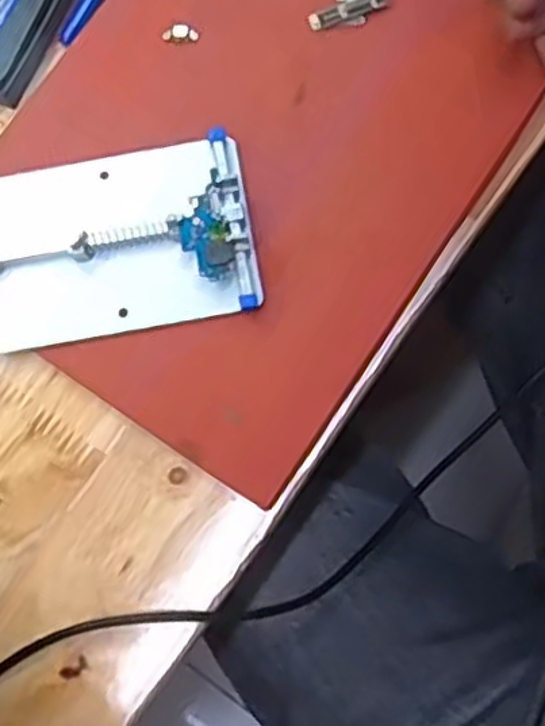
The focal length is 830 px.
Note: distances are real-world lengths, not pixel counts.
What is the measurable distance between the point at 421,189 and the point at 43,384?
0.612ft

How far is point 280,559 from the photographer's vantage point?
1.444 feet

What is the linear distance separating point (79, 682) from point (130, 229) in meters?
0.19

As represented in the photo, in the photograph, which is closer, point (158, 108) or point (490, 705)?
point (158, 108)

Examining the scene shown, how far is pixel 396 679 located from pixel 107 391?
21.6cm

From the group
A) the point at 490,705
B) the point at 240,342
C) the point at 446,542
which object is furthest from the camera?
the point at 446,542

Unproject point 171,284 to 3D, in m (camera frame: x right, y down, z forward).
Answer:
(-0.044, -0.034, 0.355)

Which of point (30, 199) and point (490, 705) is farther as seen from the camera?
point (490, 705)

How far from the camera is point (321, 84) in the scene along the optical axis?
14.55 inches

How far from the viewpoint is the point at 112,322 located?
1.165 ft

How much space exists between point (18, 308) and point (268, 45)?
0.538 ft

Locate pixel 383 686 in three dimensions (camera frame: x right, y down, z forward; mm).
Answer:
(57, 164, 432)

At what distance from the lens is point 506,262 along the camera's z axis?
22.58 inches

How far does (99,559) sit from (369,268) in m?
0.17

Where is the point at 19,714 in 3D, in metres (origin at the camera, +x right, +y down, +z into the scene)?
(-0.100, 0.139, 0.335)

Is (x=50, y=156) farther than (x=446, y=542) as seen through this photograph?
No

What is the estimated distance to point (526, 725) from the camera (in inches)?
17.29

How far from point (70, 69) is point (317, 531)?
26.5cm

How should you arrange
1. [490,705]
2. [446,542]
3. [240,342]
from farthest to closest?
1. [446,542]
2. [490,705]
3. [240,342]

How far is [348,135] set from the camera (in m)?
0.37

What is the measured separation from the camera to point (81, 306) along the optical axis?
14.01 inches

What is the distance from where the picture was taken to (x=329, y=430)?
1.163 feet

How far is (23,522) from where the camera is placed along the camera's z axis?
0.35m
